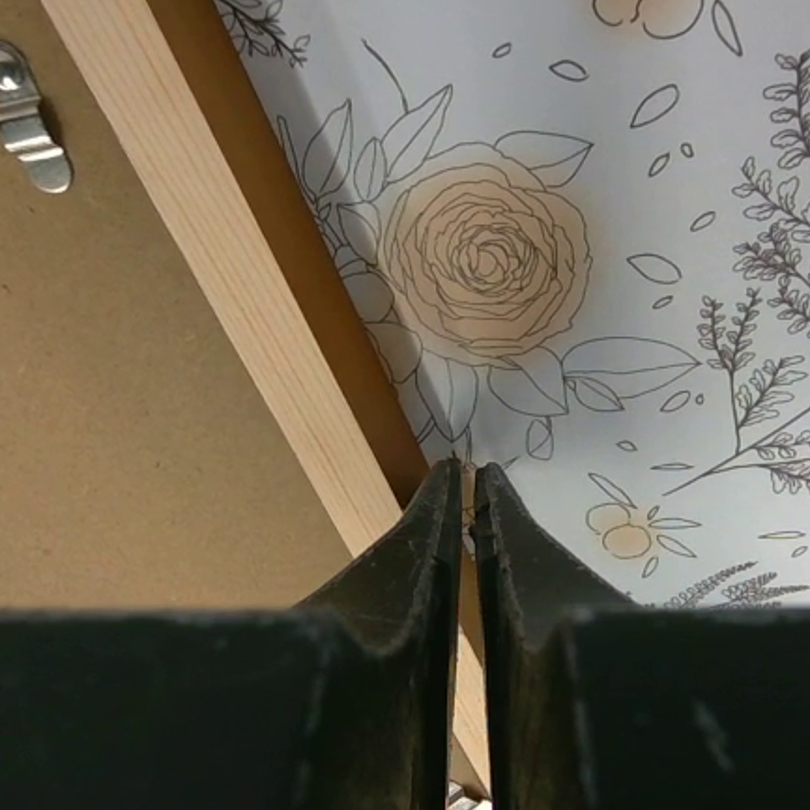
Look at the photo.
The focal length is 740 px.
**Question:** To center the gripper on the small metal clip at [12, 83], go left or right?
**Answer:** left

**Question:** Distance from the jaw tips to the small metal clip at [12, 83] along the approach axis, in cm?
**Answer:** 3 cm

